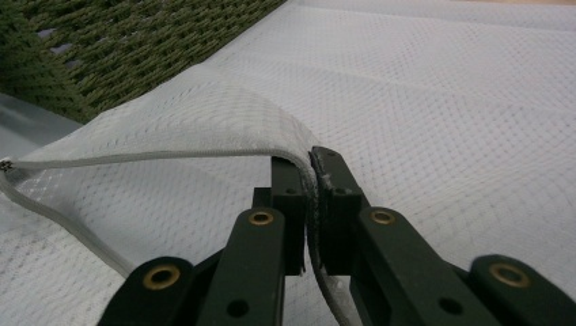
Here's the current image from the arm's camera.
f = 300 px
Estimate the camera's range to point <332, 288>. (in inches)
approximately 3.5 in
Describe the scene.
A black gripper with brass-coloured fittings is pinching the edge of a white, textured cloth. The cloth is raised into a fold at the gripper and spreads across most of the view. A green woven object is in the upper left corner.
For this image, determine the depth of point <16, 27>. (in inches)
approximately 8.1 in
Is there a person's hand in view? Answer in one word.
No
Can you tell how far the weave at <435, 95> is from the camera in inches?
approximately 8.9 in
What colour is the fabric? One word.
White
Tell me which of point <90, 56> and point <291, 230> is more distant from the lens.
point <90, 56>
